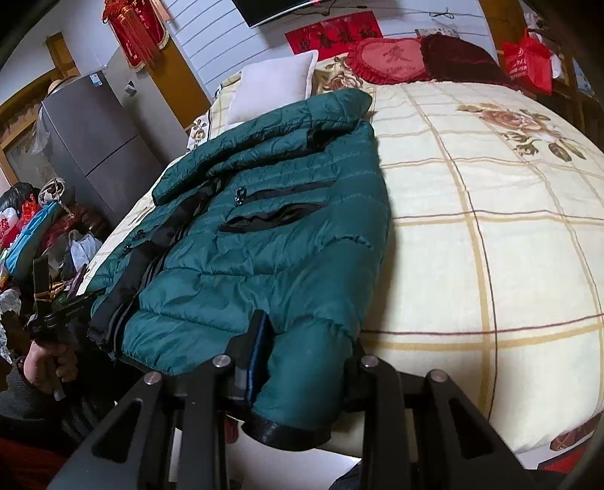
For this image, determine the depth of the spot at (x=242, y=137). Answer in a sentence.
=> The depth is 30.7 cm.
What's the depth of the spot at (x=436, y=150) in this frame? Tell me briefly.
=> Roughly 20.7 cm from the viewpoint.
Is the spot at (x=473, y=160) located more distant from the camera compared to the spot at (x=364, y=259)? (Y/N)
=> Y
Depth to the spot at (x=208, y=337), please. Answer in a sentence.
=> I'd estimate 12.3 cm.
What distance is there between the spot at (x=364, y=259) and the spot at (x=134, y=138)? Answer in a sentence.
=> I get 177.9 cm.
